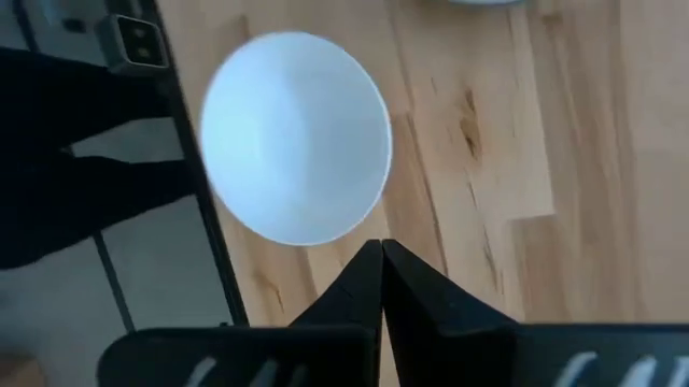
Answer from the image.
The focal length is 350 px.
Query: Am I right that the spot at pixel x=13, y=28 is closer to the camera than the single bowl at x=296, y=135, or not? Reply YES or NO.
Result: NO.
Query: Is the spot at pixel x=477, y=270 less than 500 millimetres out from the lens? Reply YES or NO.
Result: YES.
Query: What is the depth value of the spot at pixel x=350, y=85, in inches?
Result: 10.8 inches.
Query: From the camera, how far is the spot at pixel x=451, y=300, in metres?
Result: 0.067 metres.
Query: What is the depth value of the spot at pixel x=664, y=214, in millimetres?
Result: 248 millimetres.
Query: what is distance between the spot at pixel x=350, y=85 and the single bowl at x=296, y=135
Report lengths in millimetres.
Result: 68 millimetres.
